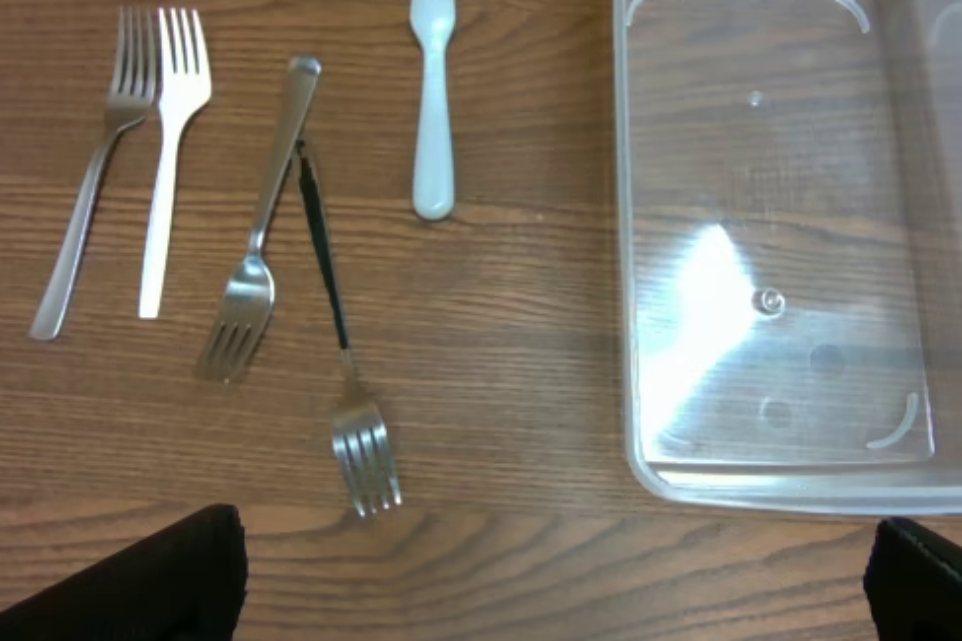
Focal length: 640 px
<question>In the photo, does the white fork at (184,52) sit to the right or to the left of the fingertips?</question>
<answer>left</answer>
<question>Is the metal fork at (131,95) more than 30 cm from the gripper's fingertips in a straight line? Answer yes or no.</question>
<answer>yes</answer>
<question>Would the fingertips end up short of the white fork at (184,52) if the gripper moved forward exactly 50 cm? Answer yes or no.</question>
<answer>no</answer>
